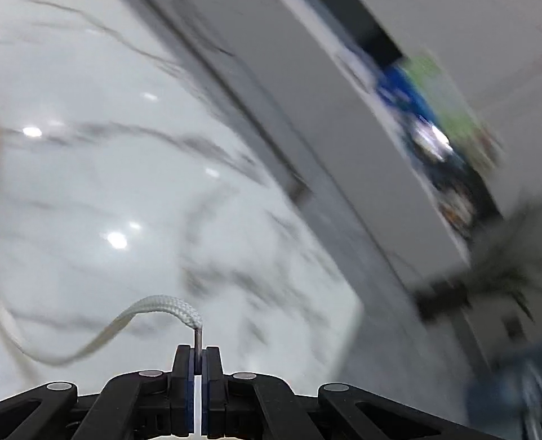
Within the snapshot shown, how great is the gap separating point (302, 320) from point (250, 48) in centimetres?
127.3

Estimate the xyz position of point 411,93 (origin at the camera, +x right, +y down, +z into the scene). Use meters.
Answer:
(0.570, -0.502, 1.569)

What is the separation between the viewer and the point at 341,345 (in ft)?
1.856

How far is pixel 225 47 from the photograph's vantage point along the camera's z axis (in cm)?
154.2

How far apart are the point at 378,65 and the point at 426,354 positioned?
122.7cm

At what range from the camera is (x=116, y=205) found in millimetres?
397

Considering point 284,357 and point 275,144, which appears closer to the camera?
point 284,357

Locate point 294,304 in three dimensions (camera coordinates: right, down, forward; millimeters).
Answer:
(31, 106, 528)

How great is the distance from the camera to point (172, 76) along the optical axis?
553mm

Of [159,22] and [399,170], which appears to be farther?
[399,170]

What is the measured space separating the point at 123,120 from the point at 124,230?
143 millimetres

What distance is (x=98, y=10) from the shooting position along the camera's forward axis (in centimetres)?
50.8

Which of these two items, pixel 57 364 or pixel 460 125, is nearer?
pixel 57 364

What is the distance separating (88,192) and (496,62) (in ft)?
5.228

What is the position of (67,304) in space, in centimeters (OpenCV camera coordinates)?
(-16.7, 7.0, 31.7)

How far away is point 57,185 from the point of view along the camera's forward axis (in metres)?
0.357

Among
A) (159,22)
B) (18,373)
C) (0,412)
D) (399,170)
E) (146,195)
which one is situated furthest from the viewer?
(399,170)

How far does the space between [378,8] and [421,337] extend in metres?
1.356

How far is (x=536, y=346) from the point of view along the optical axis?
6.022 ft

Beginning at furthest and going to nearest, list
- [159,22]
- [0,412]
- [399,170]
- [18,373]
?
[399,170], [159,22], [18,373], [0,412]

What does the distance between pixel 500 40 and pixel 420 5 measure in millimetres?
335

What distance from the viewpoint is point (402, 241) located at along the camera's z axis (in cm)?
164.2

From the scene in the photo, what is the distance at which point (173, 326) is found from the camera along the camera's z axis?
1.260 feet
